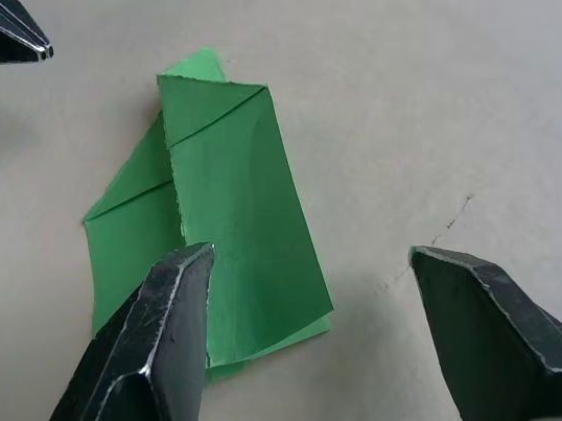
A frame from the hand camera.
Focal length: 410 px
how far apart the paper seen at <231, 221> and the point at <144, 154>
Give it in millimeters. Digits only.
65
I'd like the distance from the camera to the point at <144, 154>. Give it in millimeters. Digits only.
169
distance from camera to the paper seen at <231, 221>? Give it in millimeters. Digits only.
126
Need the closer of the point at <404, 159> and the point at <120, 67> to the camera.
point at <404, 159>
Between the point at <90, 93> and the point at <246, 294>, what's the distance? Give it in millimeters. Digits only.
144
